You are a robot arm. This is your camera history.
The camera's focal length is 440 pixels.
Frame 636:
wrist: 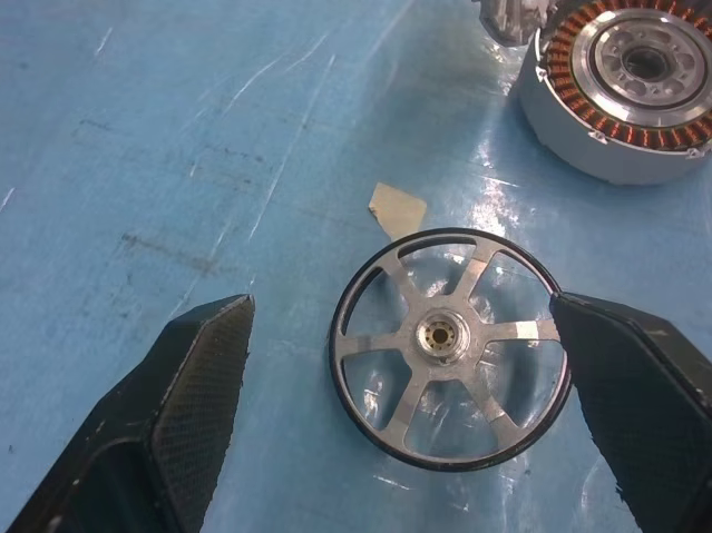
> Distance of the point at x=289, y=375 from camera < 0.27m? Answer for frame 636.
Yes
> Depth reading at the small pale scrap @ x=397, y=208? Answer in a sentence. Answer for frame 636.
Measured from the camera, the small pale scrap @ x=397, y=208 is 0.191m away.
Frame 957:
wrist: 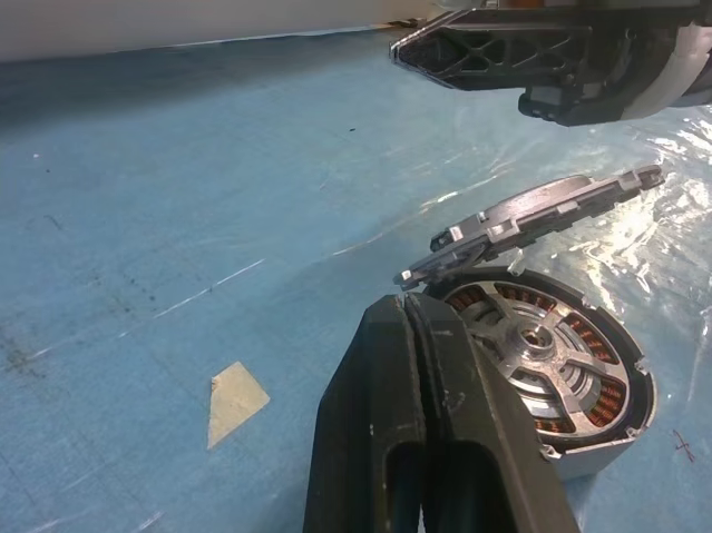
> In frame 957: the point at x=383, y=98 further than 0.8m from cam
No
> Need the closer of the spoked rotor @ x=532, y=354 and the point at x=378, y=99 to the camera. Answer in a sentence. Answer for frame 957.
Between the spoked rotor @ x=532, y=354 and the point at x=378, y=99, the one closer to the camera is the spoked rotor @ x=532, y=354.
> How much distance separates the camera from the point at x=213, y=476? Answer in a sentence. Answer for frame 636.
From where the picture was taken, the point at x=213, y=476 is about 0.079m away.
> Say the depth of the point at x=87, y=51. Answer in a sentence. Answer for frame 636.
The point at x=87, y=51 appears at a camera distance of 0.230m.
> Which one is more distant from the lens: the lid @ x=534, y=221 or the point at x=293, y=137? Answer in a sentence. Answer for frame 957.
Given the lid @ x=534, y=221 and the point at x=293, y=137, the farther one from the lens is the point at x=293, y=137.
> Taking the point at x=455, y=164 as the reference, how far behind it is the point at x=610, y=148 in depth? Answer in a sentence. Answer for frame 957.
The depth gap between the point at x=455, y=164 and the farther point at x=610, y=148 is 0.083m.
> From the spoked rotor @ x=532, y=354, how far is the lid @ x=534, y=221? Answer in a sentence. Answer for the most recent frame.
The lid @ x=534, y=221 lies at a distance from the spoked rotor @ x=532, y=354 of about 0.055m.
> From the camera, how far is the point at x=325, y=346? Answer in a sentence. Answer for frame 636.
In camera coordinates, the point at x=325, y=346 has a depth of 0.173m.
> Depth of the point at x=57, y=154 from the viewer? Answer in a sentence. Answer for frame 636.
The depth of the point at x=57, y=154 is 0.213m.
